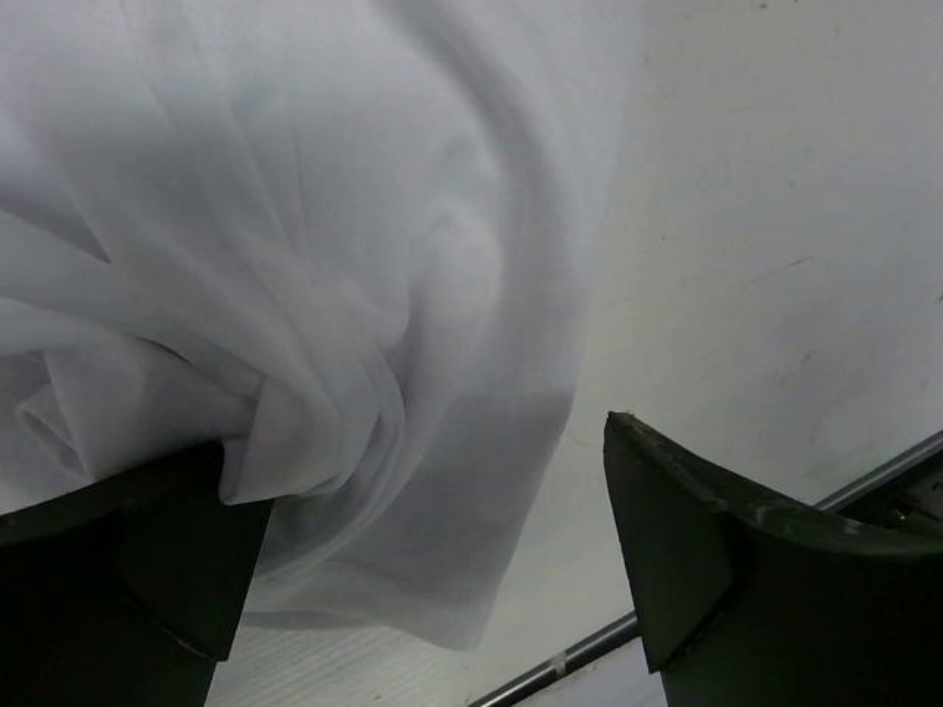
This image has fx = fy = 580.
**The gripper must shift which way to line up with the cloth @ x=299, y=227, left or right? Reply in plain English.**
To center on the cloth @ x=299, y=227, the arm must translate left.

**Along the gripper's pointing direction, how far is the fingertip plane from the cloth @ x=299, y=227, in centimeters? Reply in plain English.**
Counting only the direction the gripper points, the cloth @ x=299, y=227 is ahead of the jaw tips by 2.3 cm.

